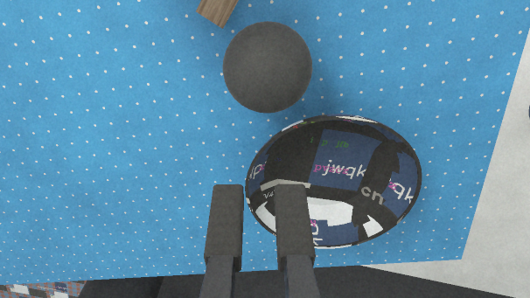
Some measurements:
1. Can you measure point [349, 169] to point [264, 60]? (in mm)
105mm
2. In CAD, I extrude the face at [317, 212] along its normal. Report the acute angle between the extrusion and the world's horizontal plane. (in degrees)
50 degrees
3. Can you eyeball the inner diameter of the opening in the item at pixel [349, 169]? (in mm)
98mm
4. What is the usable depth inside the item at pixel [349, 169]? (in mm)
22mm
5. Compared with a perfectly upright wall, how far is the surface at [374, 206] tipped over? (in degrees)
43 degrees
